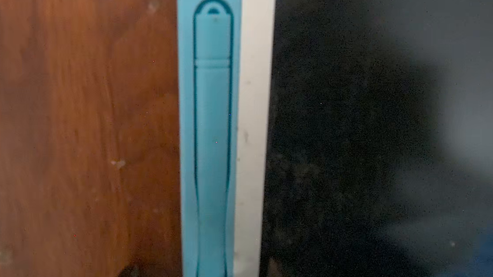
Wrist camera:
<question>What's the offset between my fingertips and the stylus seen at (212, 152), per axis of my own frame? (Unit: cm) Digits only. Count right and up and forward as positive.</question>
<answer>[+0.2, +3.9, +0.7]</answer>
